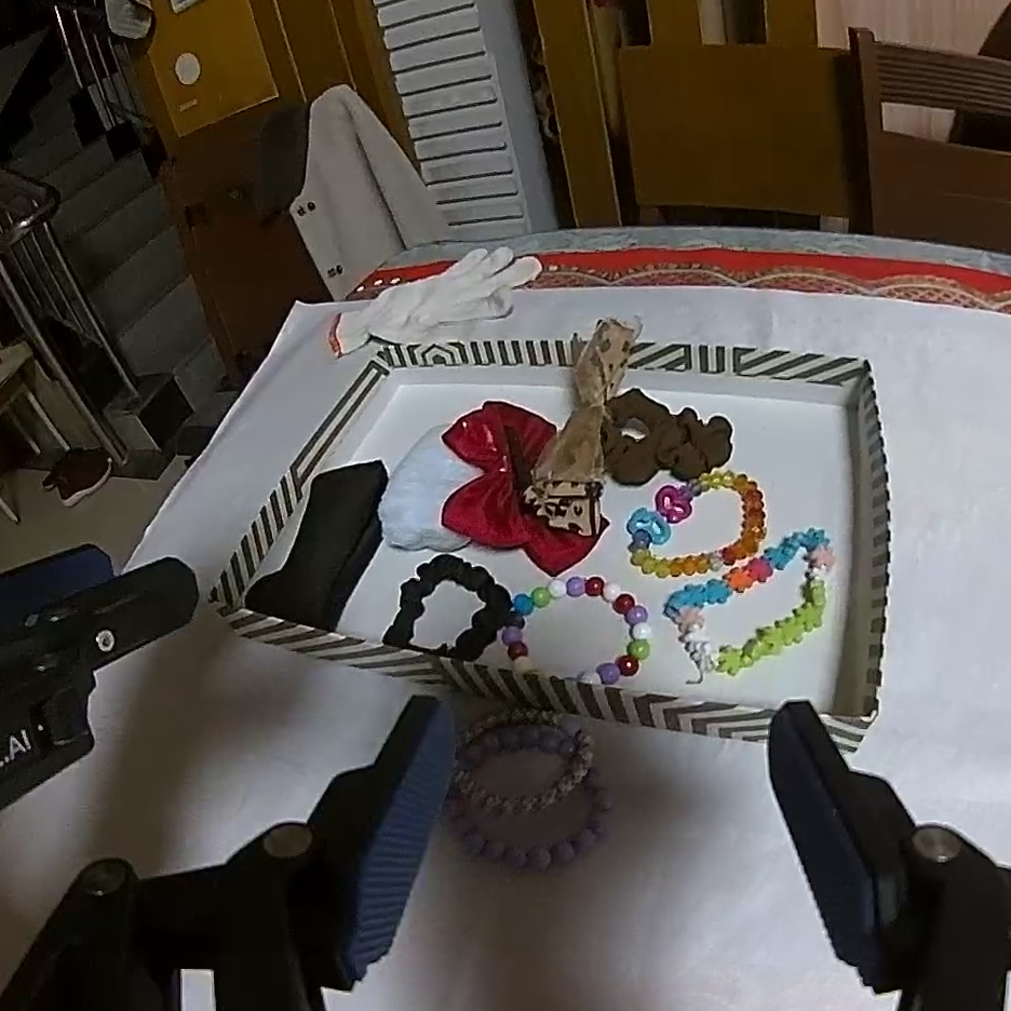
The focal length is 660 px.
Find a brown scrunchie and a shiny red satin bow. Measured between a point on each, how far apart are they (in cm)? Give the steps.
Brown scrunchie: at (666, 446), depth: about 35.1 cm
Shiny red satin bow: at (503, 484), depth: about 33.9 cm
Difference across the image: about 8.8 cm
Depth difference = 35.1 - 33.9 = 1.2 cm
Straight-line distance = sqrt(difference across the image^2 + depth difference^2) = sqrt(8.8^2 + 1.2^2) = 8.9 cm
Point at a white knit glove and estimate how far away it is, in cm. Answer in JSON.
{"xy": [439, 295], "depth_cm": 53.5}
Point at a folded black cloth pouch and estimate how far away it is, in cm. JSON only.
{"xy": [320, 554], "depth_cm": 31.9}
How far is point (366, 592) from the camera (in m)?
0.341
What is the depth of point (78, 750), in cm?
8.6
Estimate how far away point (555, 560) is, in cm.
32.6
